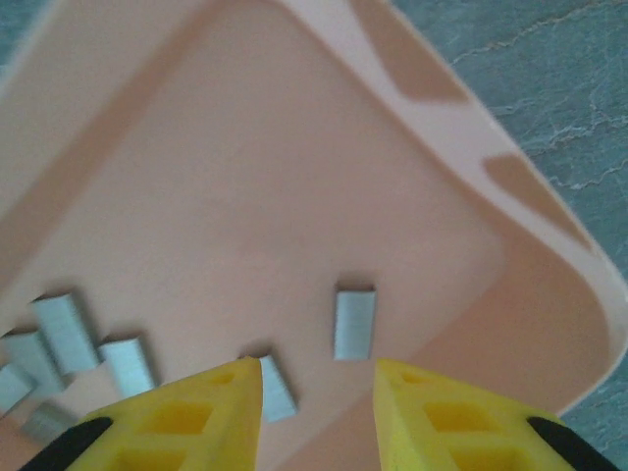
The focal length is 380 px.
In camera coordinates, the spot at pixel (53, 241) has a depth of 119 millimetres.
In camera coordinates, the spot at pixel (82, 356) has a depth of 129 millimetres.
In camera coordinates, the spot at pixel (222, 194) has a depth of 116 millimetres.
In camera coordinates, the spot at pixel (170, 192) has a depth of 115 millimetres.
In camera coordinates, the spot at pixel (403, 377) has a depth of 79 millimetres.
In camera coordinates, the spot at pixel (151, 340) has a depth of 132 millimetres.
